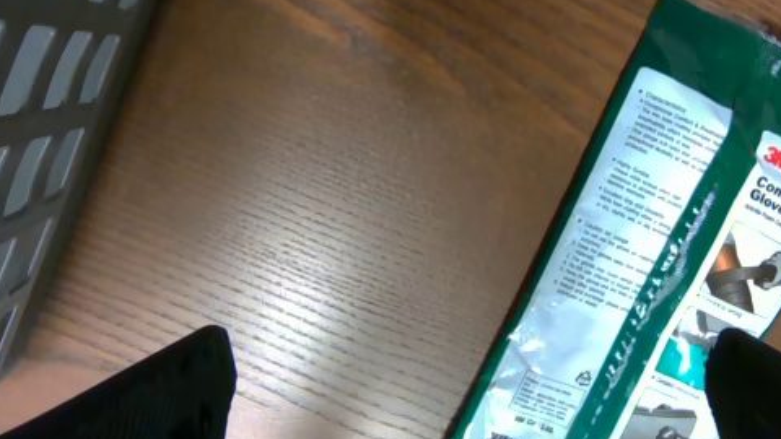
Prompt: Suppose the green glove pack is slid to the right in the camera's view while the gripper stays still. Relative to the gripper, is the green glove pack moving toward it or away from it?
Response: away from it

Prompt: Pulling the green glove pack to centre it in the picture: is the leading edge its left or right side?
Response: left

